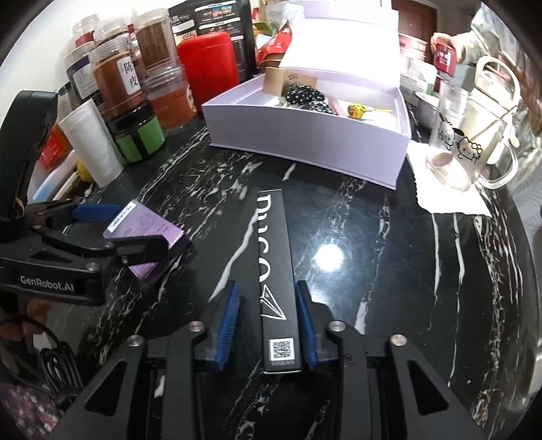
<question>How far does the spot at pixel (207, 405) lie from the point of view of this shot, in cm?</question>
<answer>7.9</answer>
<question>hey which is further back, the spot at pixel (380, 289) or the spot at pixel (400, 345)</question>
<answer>spot at pixel (380, 289)</answer>
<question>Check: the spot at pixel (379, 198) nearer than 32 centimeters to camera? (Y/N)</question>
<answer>Y</answer>
